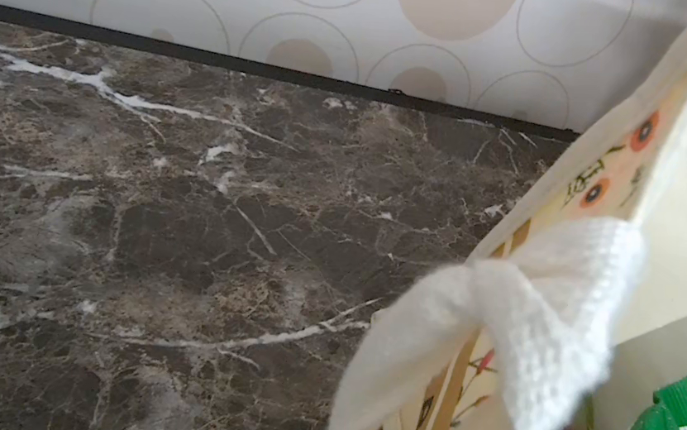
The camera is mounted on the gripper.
What's the distance to the point at <497, 348> from the camera position?
(A) 26.3 cm (B) 48.2 cm (C) 7.8 cm (D) 14.3 cm
Answer: C
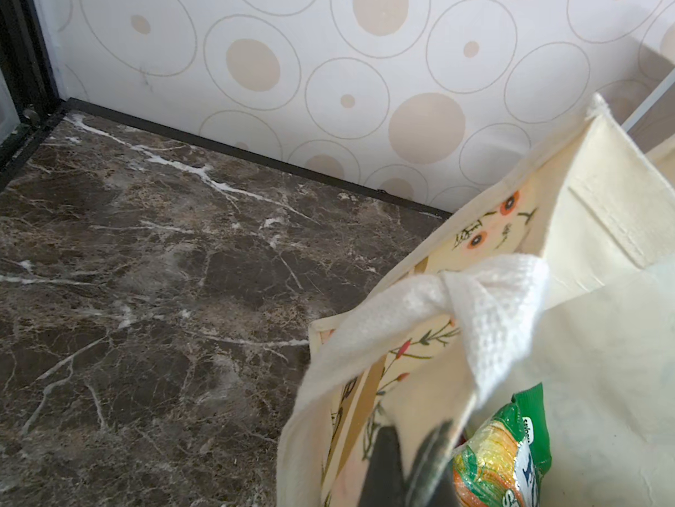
What's the distance to the point at <100, 53> from the camera position?
(A) 161.0 cm (B) 85.1 cm (C) 45.0 cm
Answer: C
